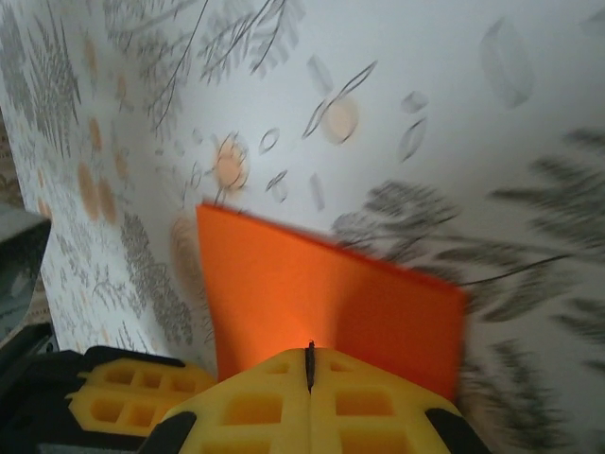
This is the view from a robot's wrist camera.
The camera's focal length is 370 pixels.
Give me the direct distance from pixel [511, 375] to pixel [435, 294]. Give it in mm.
19 mm.
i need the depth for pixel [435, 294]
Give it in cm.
7.3 cm.
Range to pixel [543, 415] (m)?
0.064 m.
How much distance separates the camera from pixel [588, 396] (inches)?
2.3 in.
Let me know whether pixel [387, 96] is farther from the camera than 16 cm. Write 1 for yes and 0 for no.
0
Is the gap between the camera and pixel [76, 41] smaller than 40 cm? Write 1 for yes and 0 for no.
1
